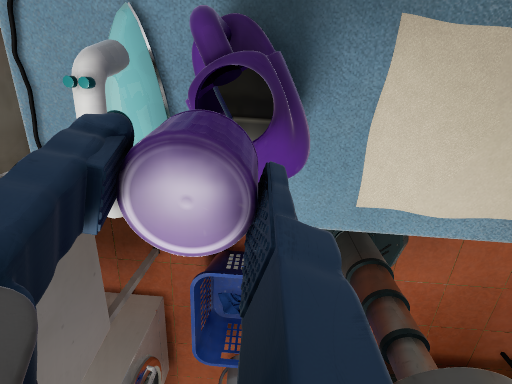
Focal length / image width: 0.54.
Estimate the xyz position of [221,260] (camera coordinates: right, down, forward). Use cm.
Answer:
(-16.9, 33.5, 138.2)

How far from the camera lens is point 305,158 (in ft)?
0.82

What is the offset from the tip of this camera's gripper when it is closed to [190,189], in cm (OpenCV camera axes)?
(-2.5, 0.1, -3.5)

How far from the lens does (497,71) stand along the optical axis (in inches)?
15.54

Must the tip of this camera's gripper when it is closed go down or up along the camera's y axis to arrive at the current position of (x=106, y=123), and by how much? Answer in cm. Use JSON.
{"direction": "up", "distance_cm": 2.4}

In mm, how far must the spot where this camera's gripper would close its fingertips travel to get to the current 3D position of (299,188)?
336

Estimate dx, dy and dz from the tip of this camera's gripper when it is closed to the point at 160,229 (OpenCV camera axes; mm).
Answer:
(-40, 18, -27)

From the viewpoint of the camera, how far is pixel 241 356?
0.260 ft

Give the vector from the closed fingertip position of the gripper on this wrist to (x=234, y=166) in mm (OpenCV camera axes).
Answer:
(-8, -7, -40)

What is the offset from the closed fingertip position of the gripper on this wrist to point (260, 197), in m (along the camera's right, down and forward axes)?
(0.002, 0.005, -0.022)

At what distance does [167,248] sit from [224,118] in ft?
0.21

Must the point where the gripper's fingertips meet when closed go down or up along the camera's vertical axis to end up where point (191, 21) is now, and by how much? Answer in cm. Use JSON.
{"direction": "up", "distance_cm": 12.3}

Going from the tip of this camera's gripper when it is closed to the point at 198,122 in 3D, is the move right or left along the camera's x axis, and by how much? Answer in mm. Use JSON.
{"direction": "left", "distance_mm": 23}

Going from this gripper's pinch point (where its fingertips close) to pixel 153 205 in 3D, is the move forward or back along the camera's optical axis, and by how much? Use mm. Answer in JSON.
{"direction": "back", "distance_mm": 32}

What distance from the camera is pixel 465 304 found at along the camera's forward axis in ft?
5.12

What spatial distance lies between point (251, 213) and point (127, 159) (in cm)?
5.1

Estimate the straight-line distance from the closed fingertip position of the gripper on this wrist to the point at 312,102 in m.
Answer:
0.32

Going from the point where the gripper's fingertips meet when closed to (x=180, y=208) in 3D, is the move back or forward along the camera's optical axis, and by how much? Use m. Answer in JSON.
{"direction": "back", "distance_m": 0.031}

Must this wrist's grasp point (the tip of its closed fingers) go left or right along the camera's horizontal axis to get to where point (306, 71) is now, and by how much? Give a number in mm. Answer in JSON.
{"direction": "right", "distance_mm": 73}
